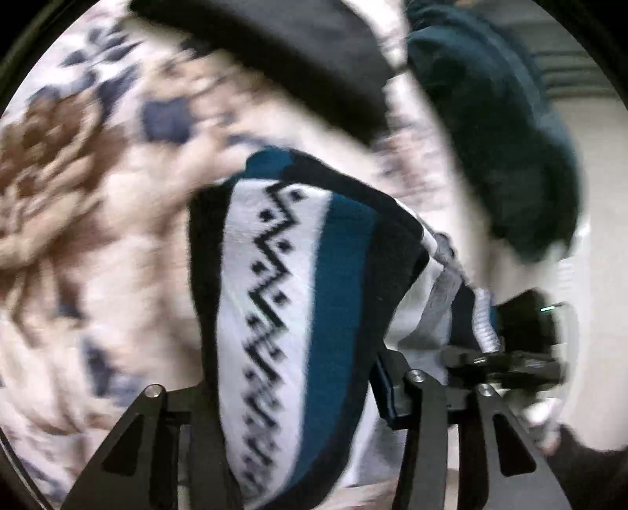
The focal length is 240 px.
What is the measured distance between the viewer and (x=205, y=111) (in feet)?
0.463

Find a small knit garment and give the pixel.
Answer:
(298, 314)

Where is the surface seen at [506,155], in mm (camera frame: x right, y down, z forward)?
(415, -230, 361)

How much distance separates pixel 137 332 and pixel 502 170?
64.3 centimetres

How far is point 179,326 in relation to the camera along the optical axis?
0.441 ft

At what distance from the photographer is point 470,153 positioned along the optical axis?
399mm

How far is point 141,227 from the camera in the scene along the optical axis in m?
0.119

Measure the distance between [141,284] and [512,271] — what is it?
2.967 feet

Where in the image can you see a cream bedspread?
(98, 177)

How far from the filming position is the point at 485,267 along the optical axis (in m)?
0.571

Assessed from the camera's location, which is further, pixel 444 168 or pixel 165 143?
pixel 444 168

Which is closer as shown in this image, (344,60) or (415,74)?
(344,60)

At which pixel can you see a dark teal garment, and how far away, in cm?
(491, 137), 35.0 cm

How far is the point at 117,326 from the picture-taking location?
4.15 inches

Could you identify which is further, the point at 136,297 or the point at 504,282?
the point at 504,282

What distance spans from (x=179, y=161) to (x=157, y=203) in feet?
0.107

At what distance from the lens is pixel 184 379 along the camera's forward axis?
133mm

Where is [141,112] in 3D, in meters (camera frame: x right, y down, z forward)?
(-0.122, -0.104, 0.109)

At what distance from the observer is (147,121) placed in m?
0.113

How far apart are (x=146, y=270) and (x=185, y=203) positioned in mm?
51
